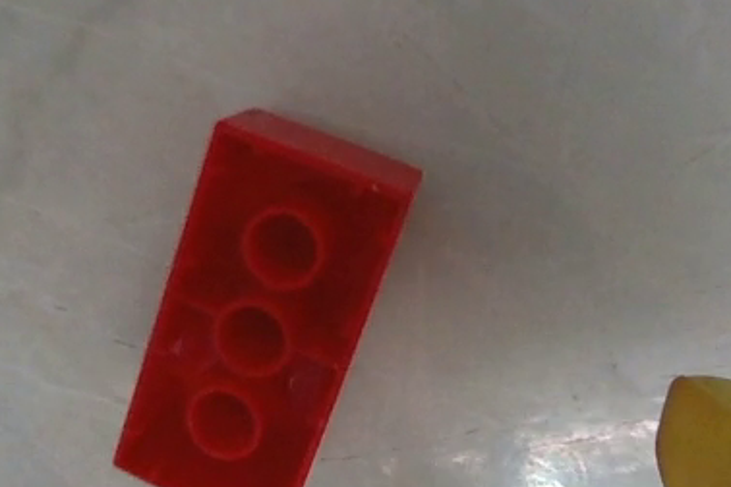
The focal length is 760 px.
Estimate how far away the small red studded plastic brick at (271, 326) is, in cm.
12.0
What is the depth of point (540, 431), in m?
0.133
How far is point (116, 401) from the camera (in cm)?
15.3
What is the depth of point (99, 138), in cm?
14.5
